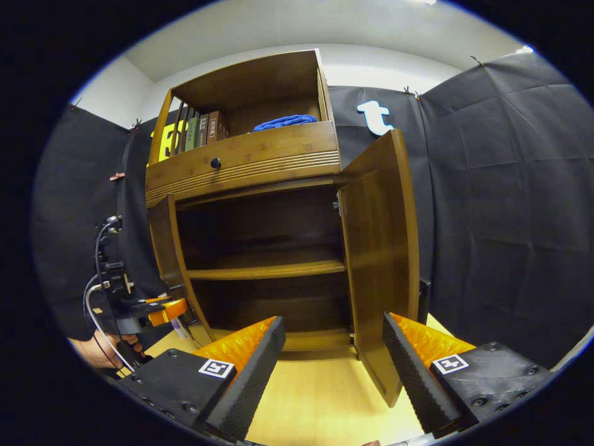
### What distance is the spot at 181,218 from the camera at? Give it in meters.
0.619

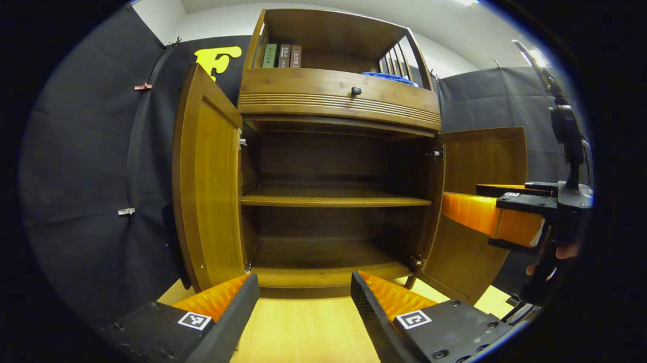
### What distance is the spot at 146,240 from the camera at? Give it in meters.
0.629

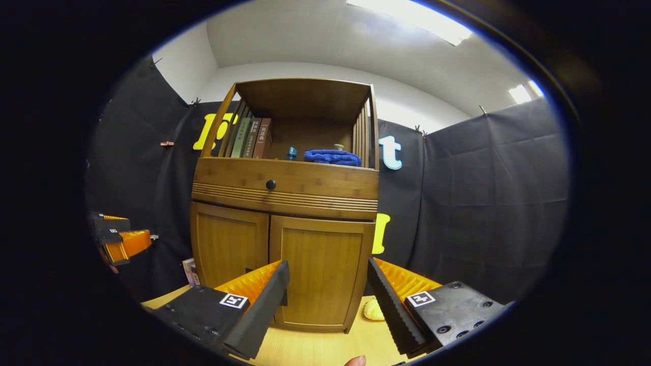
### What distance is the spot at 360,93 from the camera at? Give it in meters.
0.573

